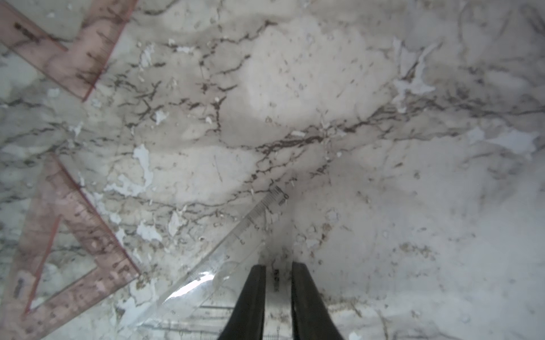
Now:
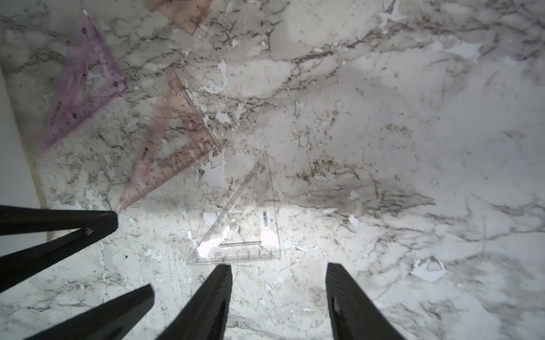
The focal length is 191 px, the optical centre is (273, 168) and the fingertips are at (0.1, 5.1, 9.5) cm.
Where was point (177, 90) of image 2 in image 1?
[65, 190]
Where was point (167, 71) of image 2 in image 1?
[45, 158]
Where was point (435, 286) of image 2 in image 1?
out of view
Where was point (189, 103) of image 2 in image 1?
[89, 210]
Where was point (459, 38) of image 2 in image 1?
[508, 124]
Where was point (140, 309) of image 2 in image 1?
out of view
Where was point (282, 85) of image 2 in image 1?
[243, 185]
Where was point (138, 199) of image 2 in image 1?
out of view
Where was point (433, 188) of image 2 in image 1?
[464, 326]
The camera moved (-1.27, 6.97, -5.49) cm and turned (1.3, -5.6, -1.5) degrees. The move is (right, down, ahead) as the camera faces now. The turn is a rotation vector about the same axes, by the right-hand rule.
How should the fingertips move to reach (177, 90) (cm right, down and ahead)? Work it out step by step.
Same point in image 1: (65, 190)
Lens distortion: small
Without the rotation = (65, 190) rotated by (-1.3, 5.6, 1.5) degrees = (101, 187)
Shift in y = 187 − 90 = 97 px
Pixels from centre = 187 − 168 = 19 px
Depth = (focal length × move down − pixels from centre × move ahead) ÷ shift = (191 × 6.97 − 19 × (-5.49)) ÷ 97 = (1331.27 − (-104.31)) ÷ 97 = 1435.58 ÷ 97 = 14.8 cm
Right of the camera ≈ -7.5 cm
Down from the camera ≈ -5.6 cm
Offset = (right, down, depth) − fingertips = (-7.5, -5.6, 14.8) − (0.1, 5.1, 9.5) = (-7.6, -10.7, 5.3) cm
Between the fingers? no
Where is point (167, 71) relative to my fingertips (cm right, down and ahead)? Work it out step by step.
Same point in image 1: (45, 158)
Lens distortion: small
Without the rotation = (45, 158) rotated by (-1.3, 5.6, 1.5) degrees = (86, 158)
Shift in y = 158 − 71 = 87 px
Pixels from centre = 158 − 168 = -10 px
Depth = (focal length × move down − pixels from centre × move ahead) ÷ shift = (191 × 6.97 − (-10) × (-5.49)) ÷ 87 = (1331.27 − 54.9) ÷ 87 = 1276.37 ÷ 87 = 14.7 cm
Right of the camera ≈ -8.2 cm
Down from the camera ≈ -7.0 cm
Offset = (right, down, depth) − fingertips = (-8.2, -7.0, 14.7) − (0.1, 5.1, 9.5) = (-8.3, -12.1, 5.2) cm
Between the fingers? no
